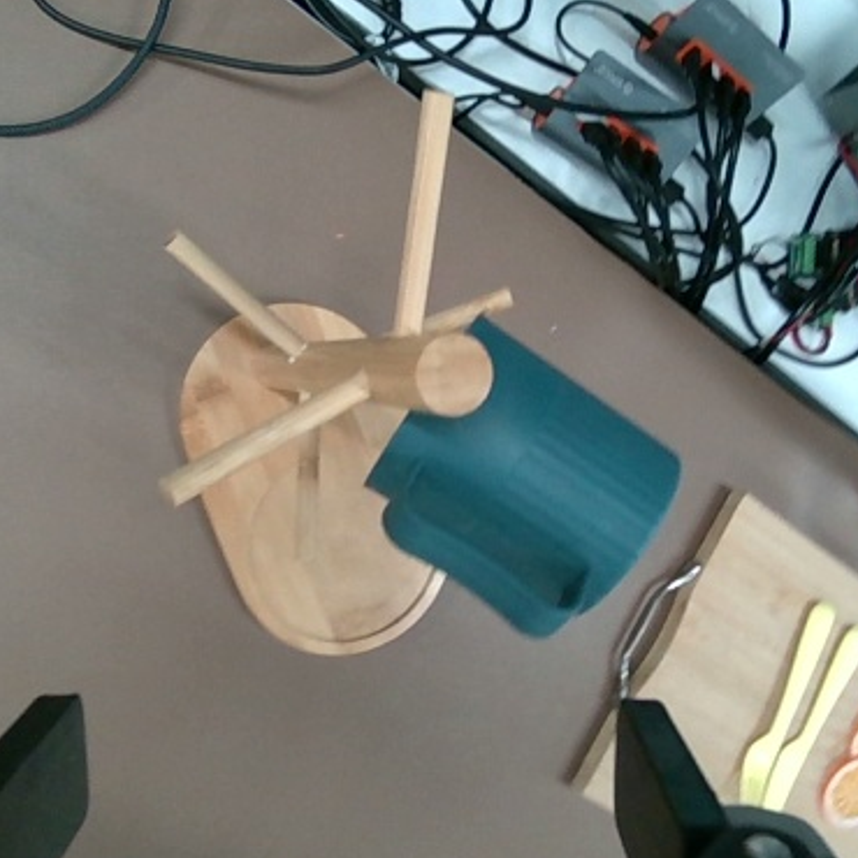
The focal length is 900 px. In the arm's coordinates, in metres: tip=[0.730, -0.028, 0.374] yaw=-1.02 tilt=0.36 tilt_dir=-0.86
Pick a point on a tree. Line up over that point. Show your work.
Tree: pixel (353, 374)
Where the gripper would land: (164, 504)
Error right in the picture ≈ 0.047 m
Error up in the picture ≈ 0.070 m
Picture right, in the arm's axes = (cos(yaw), sin(yaw)) = (cos(-1.02), sin(-1.02)) = (0.523, -0.852)
Picture up, in the arm's axes = (-sin(yaw), cos(yaw)) = (0.852, 0.523)
Move = error right × picture right + error up × picture up = 0.047 × (0.523, -0.852) + 0.070 × (0.852, 0.523) = (0.084, -0.003) m
Target = tip + move = (0.730, -0.028) + (0.084, -0.003) = (0.814, -0.031) m
Distance to move = √(0.084² + (-0.003)²) = 0.084 m
Lined up before the move (within 0.02 m)? 0.084 ≥ 0.02, so no
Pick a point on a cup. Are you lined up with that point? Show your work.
Cup: pixel (527, 502)
Where the gripper would land: (164, 504)
Error right in the picture ≈ 0.103 m
Error up in the picture ≈ 0.024 m
Picture right, in the arm's axes = (cos(yaw), sin(yaw)) = (cos(-1.02), sin(-1.02)) = (0.523, -0.852)
Picture up, in the arm's axes = (-sin(yaw), cos(yaw)) = (0.852, 0.523)
Move = error right × picture right + error up × picture up = 0.103 × (0.523, -0.852) + 0.024 × (0.852, 0.523) = (0.074, -0.075) m
Target = tip + move = (0.730, -0.028) + (0.074, -0.075) = (0.804, -0.103) m
Distance to move = √(0.074² + (-0.075)²) = 0.105 m
Lined up (within 0.02 m)? 0.105 ≥ 0.02, so no
